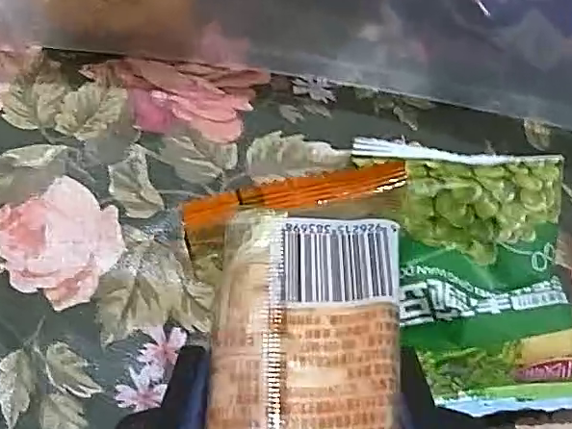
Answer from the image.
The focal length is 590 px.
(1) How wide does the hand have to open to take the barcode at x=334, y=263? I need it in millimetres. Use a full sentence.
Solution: The span of the barcode at x=334, y=263 from edge to edge is 22 mm.
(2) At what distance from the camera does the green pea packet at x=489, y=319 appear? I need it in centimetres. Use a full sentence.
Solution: Measured from the camera, the green pea packet at x=489, y=319 is 12.6 cm away.
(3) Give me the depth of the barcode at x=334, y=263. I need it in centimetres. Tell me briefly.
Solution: The barcode at x=334, y=263 sits 11.4 cm from the camera.
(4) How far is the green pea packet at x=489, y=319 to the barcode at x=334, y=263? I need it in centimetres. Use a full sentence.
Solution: Taking depth into account, the green pea packet at x=489, y=319 and the barcode at x=334, y=263 are 4.0 cm apart.
